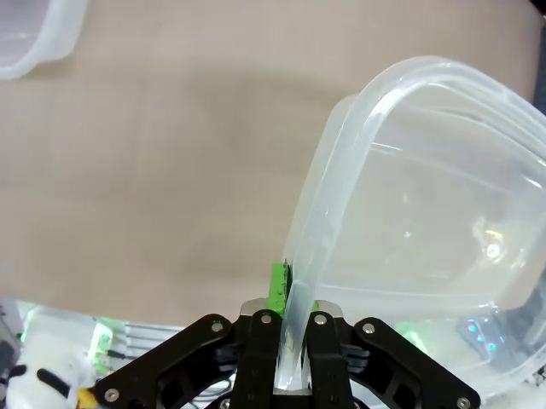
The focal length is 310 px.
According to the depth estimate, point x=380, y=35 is 28.7 cm from the camera.
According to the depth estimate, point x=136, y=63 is 25.1 cm from the camera.
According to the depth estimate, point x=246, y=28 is 26.1 cm from the camera.
